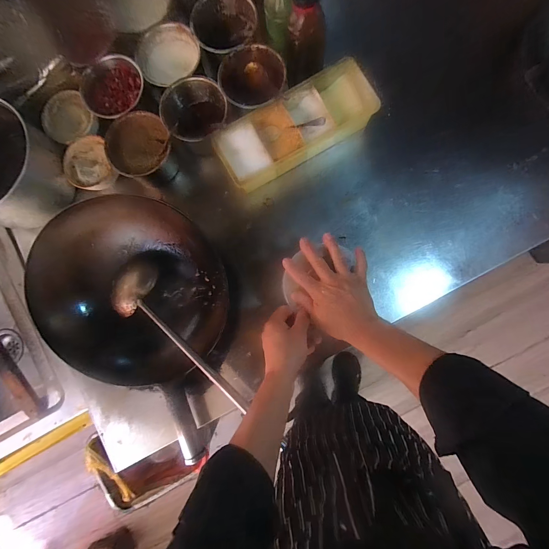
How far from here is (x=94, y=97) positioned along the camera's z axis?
1.973ft

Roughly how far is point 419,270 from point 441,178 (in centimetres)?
19.7

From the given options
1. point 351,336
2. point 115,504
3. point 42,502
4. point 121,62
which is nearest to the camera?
point 351,336

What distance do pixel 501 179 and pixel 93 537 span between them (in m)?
2.001

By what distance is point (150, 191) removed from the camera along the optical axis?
63.0 cm

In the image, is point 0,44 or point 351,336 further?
point 0,44

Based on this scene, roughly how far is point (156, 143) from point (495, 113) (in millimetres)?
743

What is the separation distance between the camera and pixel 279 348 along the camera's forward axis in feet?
1.466

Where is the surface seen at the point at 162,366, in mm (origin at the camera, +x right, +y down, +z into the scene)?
(-219, 179, 562)

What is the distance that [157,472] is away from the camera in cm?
103.3

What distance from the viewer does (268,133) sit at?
1.901ft

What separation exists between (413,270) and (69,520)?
1.780m

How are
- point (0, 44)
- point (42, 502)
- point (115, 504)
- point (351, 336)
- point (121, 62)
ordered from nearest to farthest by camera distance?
point (351, 336) → point (0, 44) → point (121, 62) → point (115, 504) → point (42, 502)

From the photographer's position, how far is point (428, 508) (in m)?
0.448

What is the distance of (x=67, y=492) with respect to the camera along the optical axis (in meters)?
1.385

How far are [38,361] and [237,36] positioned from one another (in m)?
0.809

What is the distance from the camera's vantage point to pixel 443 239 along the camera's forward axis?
58.5cm

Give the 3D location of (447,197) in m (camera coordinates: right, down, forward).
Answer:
(0.351, -0.156, 0.583)

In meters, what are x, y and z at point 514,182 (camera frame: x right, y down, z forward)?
(0.476, -0.182, 0.570)

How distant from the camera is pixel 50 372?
2.031 feet

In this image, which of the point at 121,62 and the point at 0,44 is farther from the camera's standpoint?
the point at 121,62

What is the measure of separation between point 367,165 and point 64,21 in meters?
0.638
